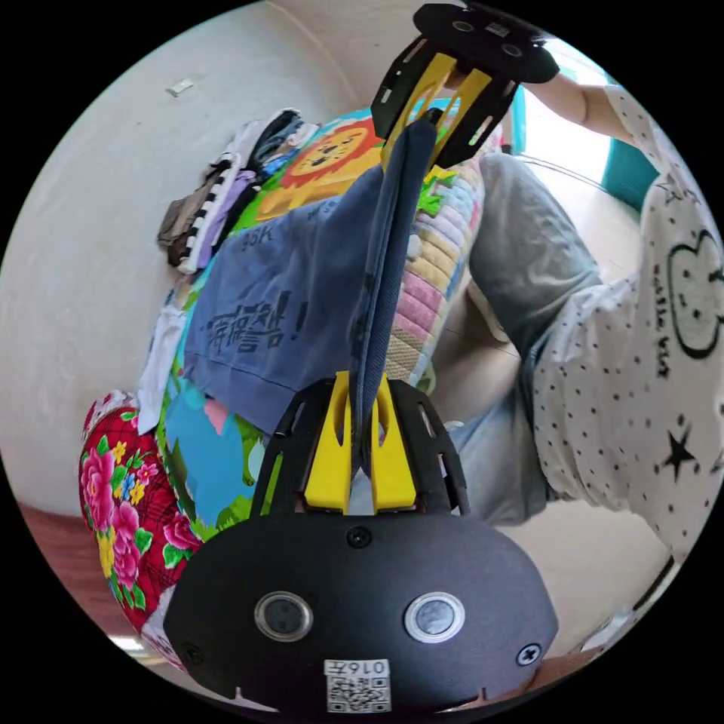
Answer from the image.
From the camera, how far is point column 316, row 467? A rough figure will do.
=> Around 3 inches.
Please tell me the depth of point column 473, row 200 as seen from the camera. A rough figure will do.
=> I'd say 11 inches.
What's the depth of point column 208, row 446 in this frame? A rough figure will do.
=> Roughly 13 inches.
How far back from the lens is point column 510, row 481? A rough figure will do.
=> Approximately 10 inches.
I'd like the distance from the camera to point column 404, row 345. A rough figure will do.
=> Around 11 inches.
Give the depth of point column 333, row 467 relative to the camera. A rough figure will do.
=> It's 3 inches away.
What distance separates point column 246, row 412 from the camera? A rough figure will do.
=> It's 11 inches away.
